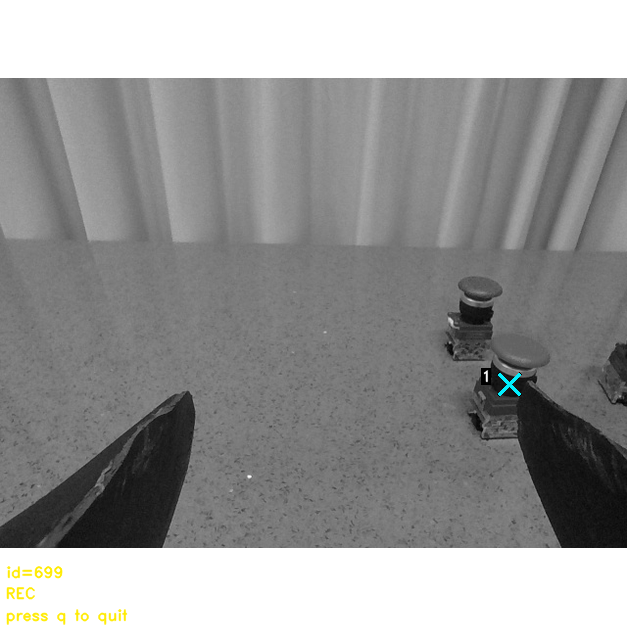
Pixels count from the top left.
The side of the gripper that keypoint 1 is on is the right.
